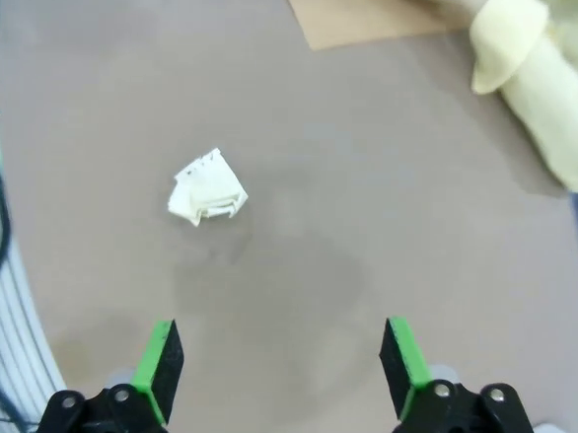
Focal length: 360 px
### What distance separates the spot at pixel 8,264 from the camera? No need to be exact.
41 cm

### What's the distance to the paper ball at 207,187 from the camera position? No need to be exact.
29 cm

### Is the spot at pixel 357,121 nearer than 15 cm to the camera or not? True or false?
False

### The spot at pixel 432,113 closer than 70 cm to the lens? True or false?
True

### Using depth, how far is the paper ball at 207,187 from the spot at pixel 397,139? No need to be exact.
18 cm

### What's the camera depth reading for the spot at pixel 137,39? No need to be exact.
30 cm

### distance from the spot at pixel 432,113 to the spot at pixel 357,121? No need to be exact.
8 cm

